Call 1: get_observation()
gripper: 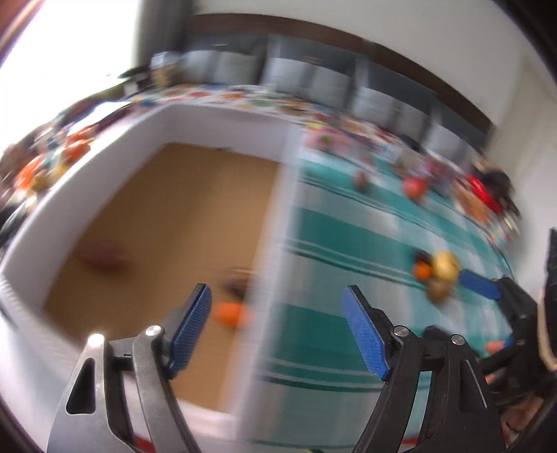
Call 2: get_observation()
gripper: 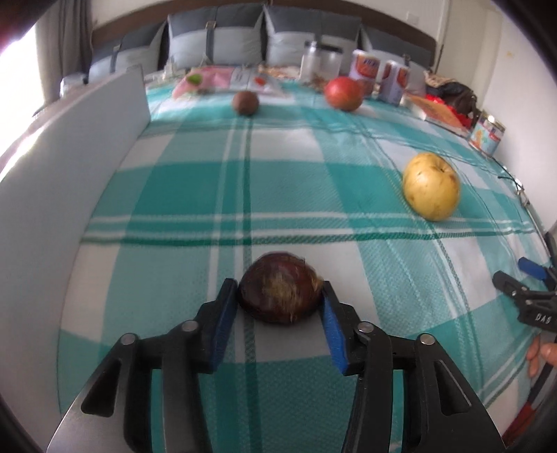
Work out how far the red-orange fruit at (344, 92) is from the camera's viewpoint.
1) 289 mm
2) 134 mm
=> 1) 289 mm
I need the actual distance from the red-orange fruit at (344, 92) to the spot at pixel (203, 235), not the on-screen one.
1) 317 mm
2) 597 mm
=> 1) 317 mm
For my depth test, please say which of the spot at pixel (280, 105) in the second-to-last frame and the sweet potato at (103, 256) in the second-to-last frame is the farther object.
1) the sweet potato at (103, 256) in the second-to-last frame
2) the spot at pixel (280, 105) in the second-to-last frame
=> 2) the spot at pixel (280, 105) in the second-to-last frame
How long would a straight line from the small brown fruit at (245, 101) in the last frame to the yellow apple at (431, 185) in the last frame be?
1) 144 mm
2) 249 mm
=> 2) 249 mm
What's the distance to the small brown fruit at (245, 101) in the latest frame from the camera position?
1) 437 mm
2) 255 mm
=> 2) 255 mm
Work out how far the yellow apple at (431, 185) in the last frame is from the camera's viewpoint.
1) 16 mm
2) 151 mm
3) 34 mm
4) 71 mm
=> 2) 151 mm
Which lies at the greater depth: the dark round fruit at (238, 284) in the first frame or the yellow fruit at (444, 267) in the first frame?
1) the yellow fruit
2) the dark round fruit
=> 1) the yellow fruit
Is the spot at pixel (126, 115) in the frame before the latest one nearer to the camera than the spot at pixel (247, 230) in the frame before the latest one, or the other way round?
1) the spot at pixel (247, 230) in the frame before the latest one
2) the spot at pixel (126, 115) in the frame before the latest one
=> 1) the spot at pixel (247, 230) in the frame before the latest one
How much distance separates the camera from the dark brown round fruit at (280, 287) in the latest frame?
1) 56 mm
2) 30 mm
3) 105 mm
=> 3) 105 mm
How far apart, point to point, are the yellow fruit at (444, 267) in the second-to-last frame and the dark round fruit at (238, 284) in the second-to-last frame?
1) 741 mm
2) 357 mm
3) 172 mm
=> 2) 357 mm
